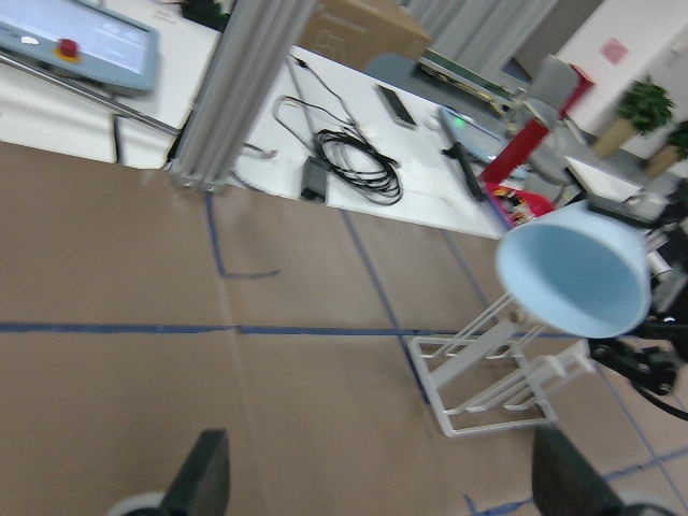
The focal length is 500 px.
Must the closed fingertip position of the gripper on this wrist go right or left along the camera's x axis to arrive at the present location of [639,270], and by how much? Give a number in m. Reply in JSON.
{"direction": "right", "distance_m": 0.175}

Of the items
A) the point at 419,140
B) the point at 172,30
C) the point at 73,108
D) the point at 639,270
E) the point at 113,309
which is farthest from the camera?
the point at 419,140

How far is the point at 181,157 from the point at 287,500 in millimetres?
404

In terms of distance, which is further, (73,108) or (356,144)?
(356,144)

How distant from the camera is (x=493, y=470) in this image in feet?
2.063

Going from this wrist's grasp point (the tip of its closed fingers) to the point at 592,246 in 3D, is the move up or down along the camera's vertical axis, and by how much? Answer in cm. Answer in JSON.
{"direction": "up", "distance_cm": 6.7}

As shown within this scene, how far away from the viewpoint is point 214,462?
0.128 meters

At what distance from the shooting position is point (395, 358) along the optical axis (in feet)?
2.158

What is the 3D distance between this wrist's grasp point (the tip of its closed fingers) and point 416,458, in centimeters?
45.4

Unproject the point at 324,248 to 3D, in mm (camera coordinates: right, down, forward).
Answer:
(-32, -16, 719)

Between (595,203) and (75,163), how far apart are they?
534 millimetres

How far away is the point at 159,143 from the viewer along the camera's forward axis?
2.579ft

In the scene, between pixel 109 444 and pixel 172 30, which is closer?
pixel 109 444

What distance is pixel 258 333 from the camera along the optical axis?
0.562 metres

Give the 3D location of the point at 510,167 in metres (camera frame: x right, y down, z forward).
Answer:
(0.451, -0.257, 1.377)

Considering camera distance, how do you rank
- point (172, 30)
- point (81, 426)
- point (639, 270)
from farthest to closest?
point (172, 30) > point (81, 426) > point (639, 270)

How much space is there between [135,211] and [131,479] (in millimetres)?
298

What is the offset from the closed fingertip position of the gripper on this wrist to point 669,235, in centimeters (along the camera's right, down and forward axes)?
(19.4, -7.3, 15.9)

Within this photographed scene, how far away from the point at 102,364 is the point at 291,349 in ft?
0.658

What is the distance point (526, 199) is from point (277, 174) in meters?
0.832

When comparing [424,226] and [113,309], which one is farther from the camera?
[424,226]

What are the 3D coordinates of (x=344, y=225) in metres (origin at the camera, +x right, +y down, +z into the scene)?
(-0.003, -0.055, 0.783)

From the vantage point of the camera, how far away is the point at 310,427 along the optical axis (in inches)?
20.59

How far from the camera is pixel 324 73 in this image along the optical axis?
131.3 centimetres

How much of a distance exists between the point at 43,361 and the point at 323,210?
44.9 cm

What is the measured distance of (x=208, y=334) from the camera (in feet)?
1.721

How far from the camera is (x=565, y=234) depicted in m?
0.366
